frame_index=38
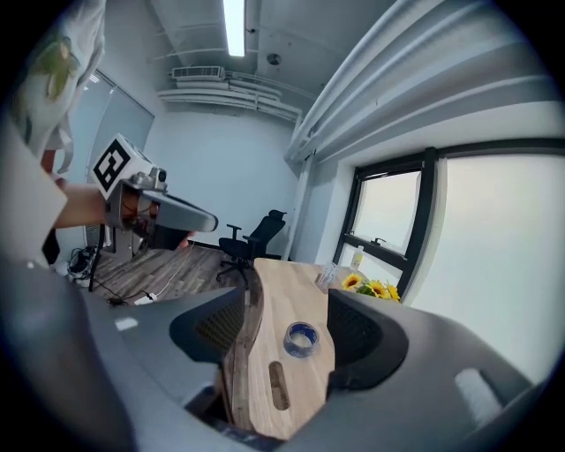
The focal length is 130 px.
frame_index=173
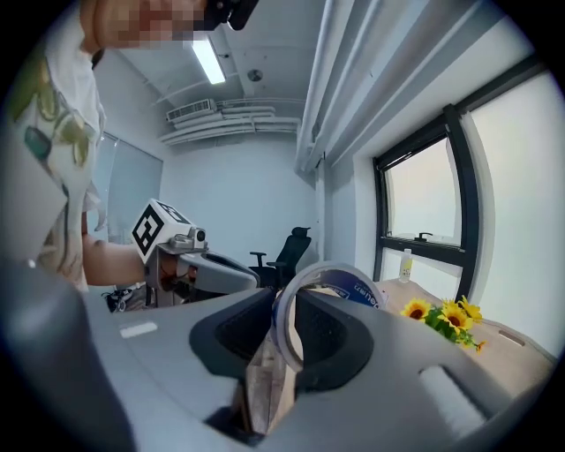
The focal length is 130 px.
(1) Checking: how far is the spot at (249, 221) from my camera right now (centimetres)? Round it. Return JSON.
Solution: {"estimate_cm": 238}
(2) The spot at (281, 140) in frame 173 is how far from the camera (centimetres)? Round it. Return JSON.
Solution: {"estimate_cm": 234}
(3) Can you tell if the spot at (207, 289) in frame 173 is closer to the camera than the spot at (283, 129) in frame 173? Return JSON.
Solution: {"estimate": true}
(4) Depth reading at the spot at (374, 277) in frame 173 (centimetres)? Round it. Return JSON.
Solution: {"estimate_cm": 123}
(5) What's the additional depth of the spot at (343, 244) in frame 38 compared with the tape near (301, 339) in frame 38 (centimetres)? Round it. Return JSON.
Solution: {"estimate_cm": 127}
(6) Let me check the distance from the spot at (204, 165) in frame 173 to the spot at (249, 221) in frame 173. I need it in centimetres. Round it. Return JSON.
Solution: {"estimate_cm": 149}
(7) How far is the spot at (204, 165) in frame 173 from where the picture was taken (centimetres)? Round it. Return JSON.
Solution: {"estimate_cm": 235}
